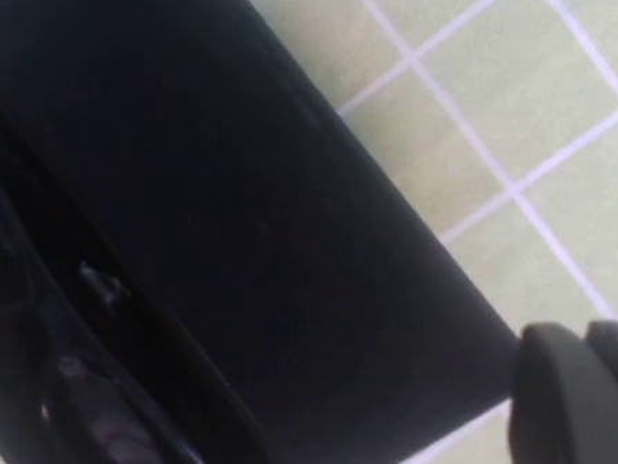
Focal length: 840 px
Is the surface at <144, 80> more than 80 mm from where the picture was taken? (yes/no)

Yes

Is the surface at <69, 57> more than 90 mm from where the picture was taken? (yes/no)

Yes

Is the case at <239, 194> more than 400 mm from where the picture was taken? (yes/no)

No

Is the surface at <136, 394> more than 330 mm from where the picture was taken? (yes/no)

No

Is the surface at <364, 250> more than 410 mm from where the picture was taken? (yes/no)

No

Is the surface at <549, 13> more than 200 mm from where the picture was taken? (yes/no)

Yes

